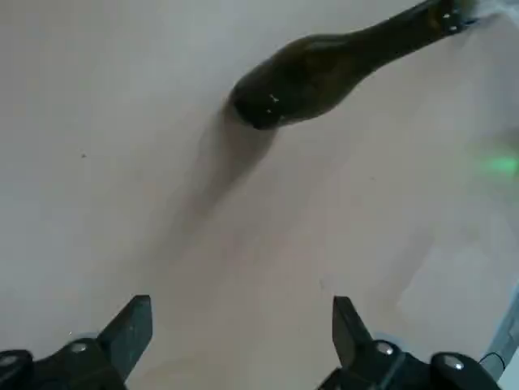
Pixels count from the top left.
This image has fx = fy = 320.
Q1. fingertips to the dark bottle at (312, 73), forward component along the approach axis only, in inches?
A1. 6.9 inches from the fingertips.

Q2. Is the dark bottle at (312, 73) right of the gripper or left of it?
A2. From what I can see, right.

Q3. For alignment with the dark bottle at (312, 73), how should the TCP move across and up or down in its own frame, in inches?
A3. The gripper should go 2.2 inches right and 6.1 inches up.

